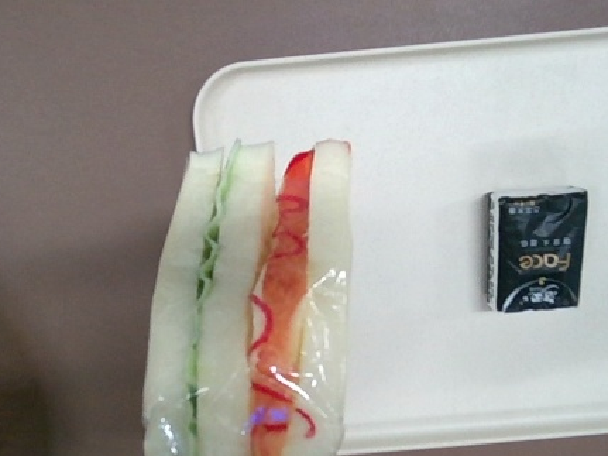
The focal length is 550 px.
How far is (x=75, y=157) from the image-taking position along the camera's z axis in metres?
0.354

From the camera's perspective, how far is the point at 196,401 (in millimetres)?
126

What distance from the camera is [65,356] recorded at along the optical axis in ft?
1.242

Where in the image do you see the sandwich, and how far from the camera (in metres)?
(251, 356), 0.131 metres

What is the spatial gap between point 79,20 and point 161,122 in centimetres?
7.4

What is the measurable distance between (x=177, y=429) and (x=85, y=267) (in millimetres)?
271

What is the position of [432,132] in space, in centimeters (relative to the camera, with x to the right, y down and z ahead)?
(8.0, -5.9, 34.4)

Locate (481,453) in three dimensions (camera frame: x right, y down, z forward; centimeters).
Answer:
(13.1, 16.6, 38.6)

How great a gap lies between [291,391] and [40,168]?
0.293m

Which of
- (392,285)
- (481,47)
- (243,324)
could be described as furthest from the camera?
(392,285)

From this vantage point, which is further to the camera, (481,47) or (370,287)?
(370,287)

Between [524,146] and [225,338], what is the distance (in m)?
0.274

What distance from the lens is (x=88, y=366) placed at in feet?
1.246

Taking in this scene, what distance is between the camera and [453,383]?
37.4 cm

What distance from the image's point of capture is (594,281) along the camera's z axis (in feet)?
1.177

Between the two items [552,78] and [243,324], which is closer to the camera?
[243,324]

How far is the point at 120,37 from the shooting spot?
0.340 meters

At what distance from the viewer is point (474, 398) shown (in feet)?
1.233
